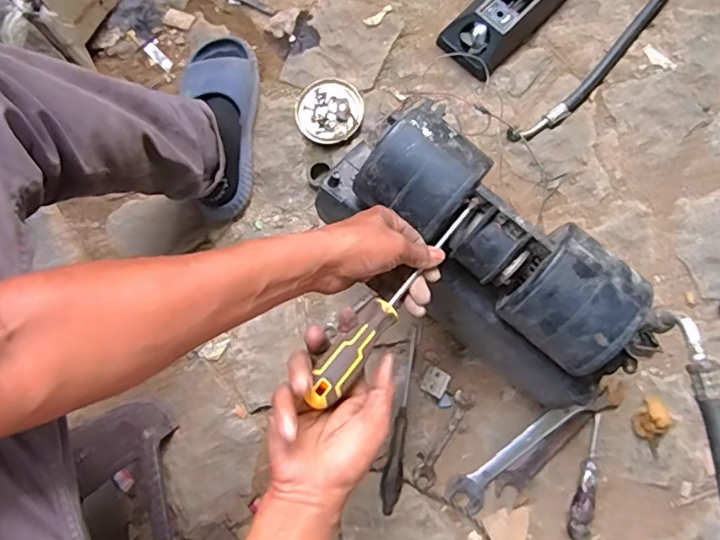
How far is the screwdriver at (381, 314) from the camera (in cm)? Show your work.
Edges: (467, 206), (328, 409)
Actual span across the view ~ 23.0 cm
Span in pixels = sqrt((467 - 328)**2 + (409 - 206)**2) = 246 px
Focal length ~ 550 px
Depth = focal length * actual span / span in pixels = 550 * 23.0 / 246 = 51.4 cm
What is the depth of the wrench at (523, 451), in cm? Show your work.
Edges: (457, 507), (608, 391)
Actual span across the view ~ 26.7 cm
Span in pixels = sqrt((608 - 457)**2 + (507 - 391)**2) = 190 px
Depth = focal length * actual span / span in pixels = 550 * 26.7 / 190 = 77.3 cm
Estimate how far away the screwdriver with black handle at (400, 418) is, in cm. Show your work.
Edges: (415, 325), (386, 516)
Actual span across the view ~ 27.4 cm
Span in pixels = sqrt((415 - 386)**2 + (516 - 325)**2) = 193 px
Depth = focal length * actual span / span in pixels = 550 * 27.4 / 193 = 78.1 cm
